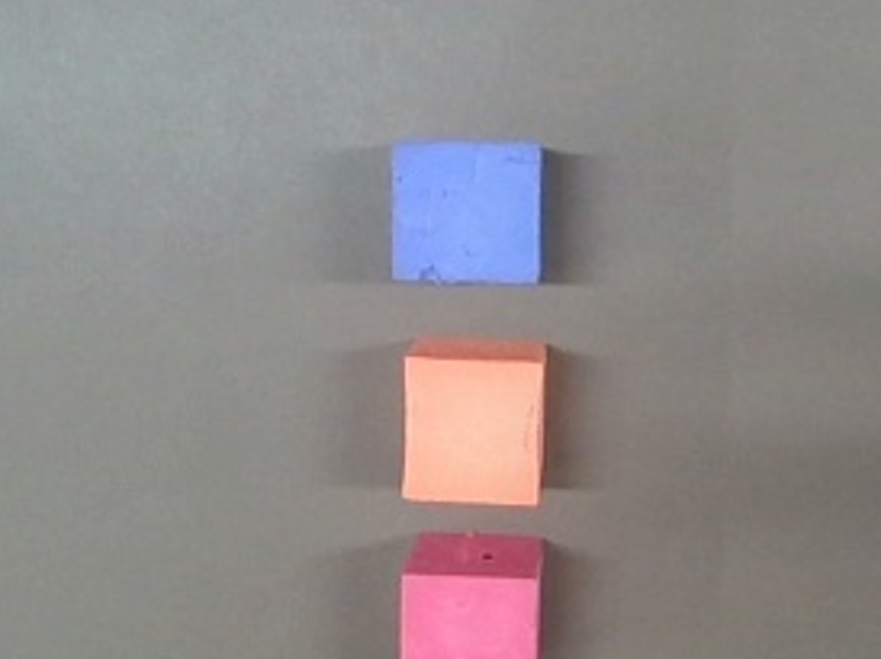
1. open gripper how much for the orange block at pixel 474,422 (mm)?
Probably around 60 mm.
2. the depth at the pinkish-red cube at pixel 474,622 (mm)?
Roughly 548 mm from the viewpoint.
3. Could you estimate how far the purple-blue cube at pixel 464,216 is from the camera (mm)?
About 522 mm from the camera.
